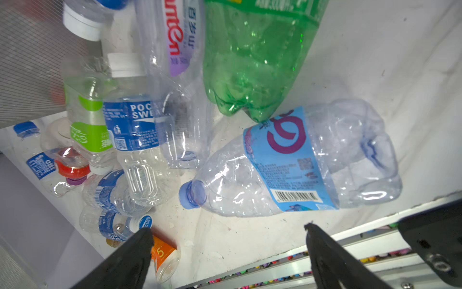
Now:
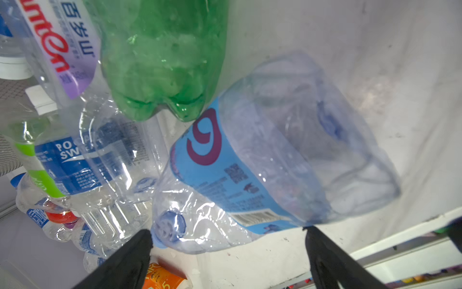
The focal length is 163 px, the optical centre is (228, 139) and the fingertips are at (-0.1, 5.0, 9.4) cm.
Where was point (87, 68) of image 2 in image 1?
[187, 56]
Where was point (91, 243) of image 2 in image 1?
[112, 198]
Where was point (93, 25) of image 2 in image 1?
[201, 27]
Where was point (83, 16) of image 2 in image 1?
[197, 19]
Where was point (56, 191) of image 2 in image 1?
[94, 145]
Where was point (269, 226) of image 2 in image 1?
[294, 206]
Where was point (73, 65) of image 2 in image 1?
[181, 52]
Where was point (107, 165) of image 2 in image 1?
[174, 132]
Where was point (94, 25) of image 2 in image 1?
[201, 27]
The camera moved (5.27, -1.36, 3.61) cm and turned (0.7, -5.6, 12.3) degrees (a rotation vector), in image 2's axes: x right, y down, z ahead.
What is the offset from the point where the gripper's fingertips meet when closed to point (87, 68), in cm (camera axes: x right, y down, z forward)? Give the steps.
Match in image 1: (187, 56)
Lens distortion: small
With the camera's turn undone = (187, 56) rotated by (-0.7, 5.6, -12.3) degrees = (188, 69)
Parallax in x = 188 − 87 = 101 px
Pixels from centre = 188 − 228 = -40 px
Depth = (focal length × move right − pixels from centre × move ahead) / parallax = (163 × 5.27 − (-40) × 3.61) / 101 = (859.01 − (-144.4)) / 101 = 1003.41 / 101 = 9.9 cm
Right of the camera ≈ -8.6 cm
Down from the camera ≈ -4.1 cm
Offset = (right, down, depth) − fingertips = (-8.6, -4.1, 9.9) − (-0.1, 5.0, 9.4) = (-8.5, -9.1, 0.5) cm
Is that point where the fingertips would close? no
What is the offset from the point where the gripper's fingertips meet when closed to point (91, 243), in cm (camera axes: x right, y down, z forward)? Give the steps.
Match in image 1: (112, 198)
Lens distortion: small
With the camera's turn undone = (112, 198) rotated by (-0.7, 5.6, -12.3) degrees = (148, 217)
Parallax in x = 148 − 91 = 57 px
Pixels from centre = 148 − 228 = -80 px
Depth = (focal length × move right − pixels from centre × move ahead) / parallax = (163 × 5.27 − (-80) × 3.61) / 57 = (859.01 − (-288.8)) / 57 = 1147.81 / 57 = 20.1 cm
Right of the camera ≈ -16.9 cm
Down from the camera ≈ 11.9 cm
Offset = (right, down, depth) − fingertips = (-16.9, 11.9, 20.1) − (-0.1, 5.0, 9.4) = (-16.8, 6.9, 10.7) cm
Is that point where the fingertips would close? no
